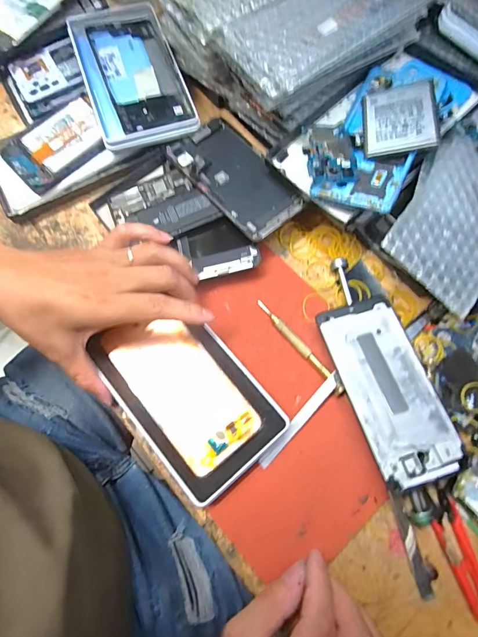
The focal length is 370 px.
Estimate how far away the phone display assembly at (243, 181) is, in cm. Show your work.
Edge pixels: (192, 136), (283, 225)
Physical span ≈ 12.7 cm
Span in pixels = √((283 − 192)² + (225 − 136)²) = 127 px
Distance from the camera = focal length × physical span ÷ span in pixels = 370 × 12.7 ÷ 127 = 37.0 cm
